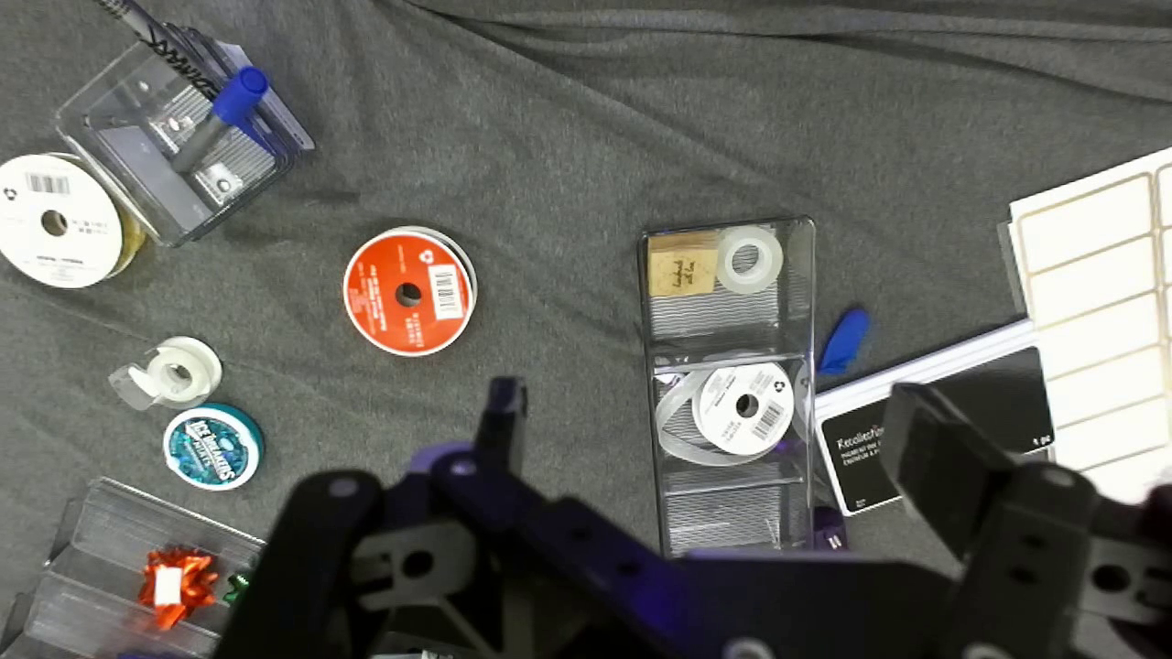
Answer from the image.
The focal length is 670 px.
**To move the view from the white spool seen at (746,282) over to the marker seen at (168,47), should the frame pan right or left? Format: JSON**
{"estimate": "left"}

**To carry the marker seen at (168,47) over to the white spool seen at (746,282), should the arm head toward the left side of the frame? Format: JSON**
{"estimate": "no"}

